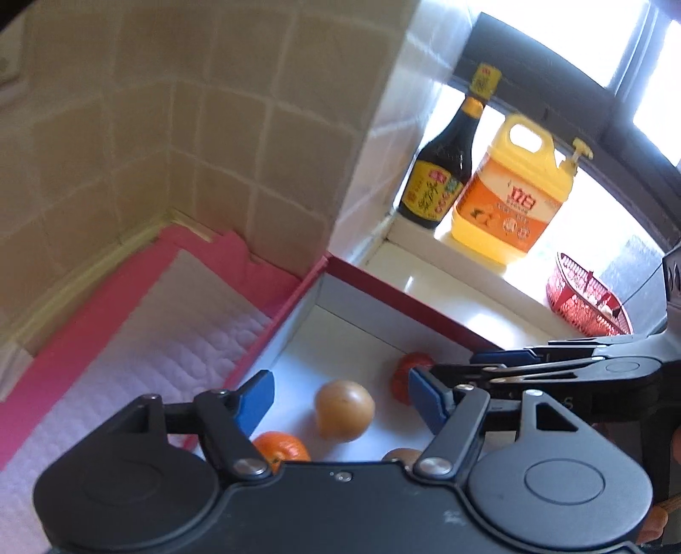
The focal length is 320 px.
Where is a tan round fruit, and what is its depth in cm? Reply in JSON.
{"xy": [344, 406], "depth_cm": 18.0}
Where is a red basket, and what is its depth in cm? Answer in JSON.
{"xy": [570, 283], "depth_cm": 38.1}
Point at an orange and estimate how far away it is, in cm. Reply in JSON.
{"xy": [277, 447], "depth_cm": 18.0}
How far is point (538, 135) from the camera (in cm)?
33.1
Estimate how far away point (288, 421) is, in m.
0.215
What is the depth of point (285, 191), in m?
0.235
